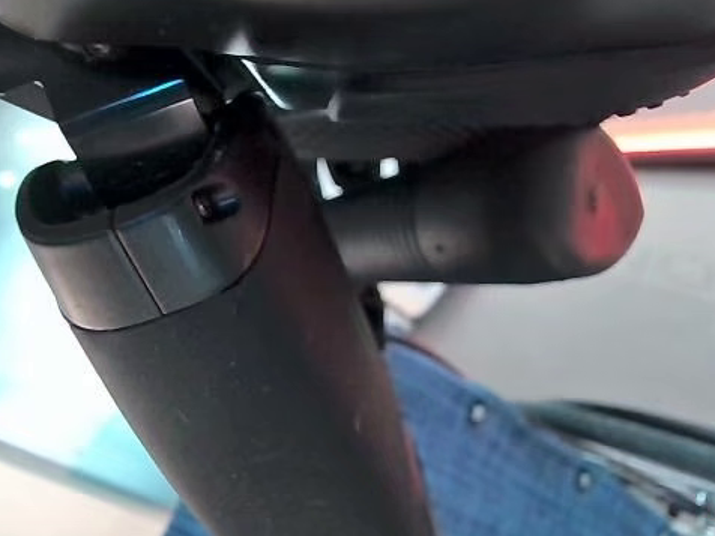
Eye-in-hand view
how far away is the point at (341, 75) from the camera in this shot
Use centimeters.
5.6
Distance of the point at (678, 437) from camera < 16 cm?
Nope.
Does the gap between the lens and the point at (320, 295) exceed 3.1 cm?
Yep.
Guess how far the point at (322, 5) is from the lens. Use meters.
0.046
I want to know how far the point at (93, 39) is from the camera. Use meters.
0.052
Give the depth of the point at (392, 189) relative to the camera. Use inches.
4.8
